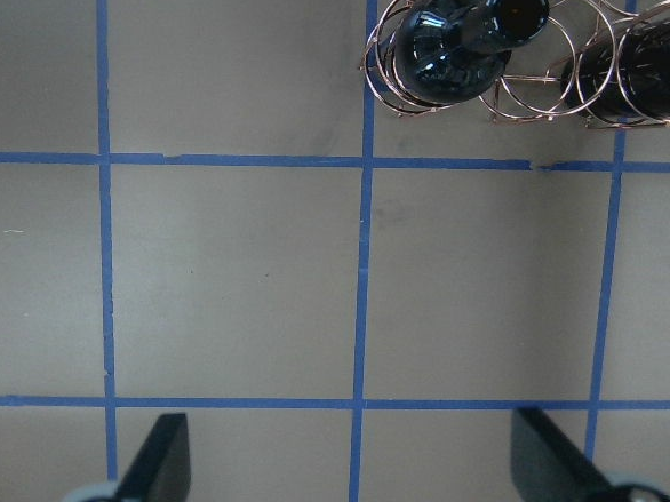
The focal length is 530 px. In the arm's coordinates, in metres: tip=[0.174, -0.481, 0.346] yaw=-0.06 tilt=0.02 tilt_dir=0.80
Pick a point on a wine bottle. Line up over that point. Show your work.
Wine bottle: at (447, 49)
Where the gripper would land: (315, 260)
Error right in the image ≈ 0.072 m
Error up in the image ≈ 0.148 m
Image right, in the arm's axes = (cos(yaw), sin(yaw)) = (cos(-0.06), sin(-0.06)) = (0.998, -0.060)
Image up, in the arm's axes = (-sin(yaw), cos(yaw)) = (0.060, 0.998)
Move = error right * image right + error up * image up = 0.072 * (0.998, -0.060) + 0.148 * (0.060, 0.998) = (0.081, 0.143) m
Goal = tip + move = (0.174, -0.481) + (0.081, 0.143) = (0.255, -0.338) m
Length of the move = sqrt(0.081^2 + 0.143^2) = 0.164 m
Lined up already (within 0.02 m)? 0.164 >= 0.02, so no
